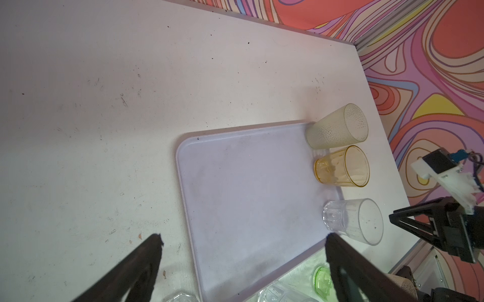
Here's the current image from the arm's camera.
### Give the straight-line distance between the tray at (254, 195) and the tool tip.
[1] 24.6 cm
[2] 38.7 cm
[3] 61.0 cm
1

